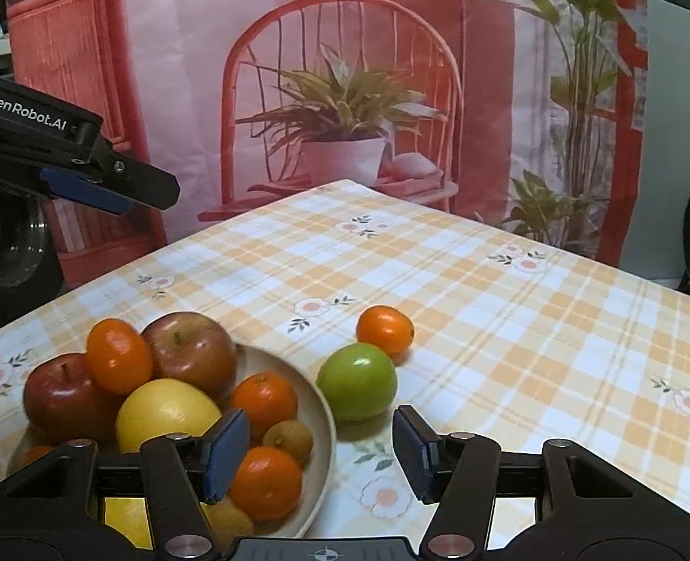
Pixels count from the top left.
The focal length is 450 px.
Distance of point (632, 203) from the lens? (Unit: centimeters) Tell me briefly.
Around 89.3 cm.
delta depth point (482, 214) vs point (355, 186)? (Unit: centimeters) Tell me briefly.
15.4 cm more distance.
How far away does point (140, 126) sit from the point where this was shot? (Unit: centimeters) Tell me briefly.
About 61.7 cm.
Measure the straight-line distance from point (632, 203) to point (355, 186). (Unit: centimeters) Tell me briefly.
Around 69.8 cm.
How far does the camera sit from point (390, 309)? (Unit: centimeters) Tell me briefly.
Approximately 31.4 cm.
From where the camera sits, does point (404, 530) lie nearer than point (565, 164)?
yes
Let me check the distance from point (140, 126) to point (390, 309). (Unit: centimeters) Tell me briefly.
Looks like 53.2 cm.
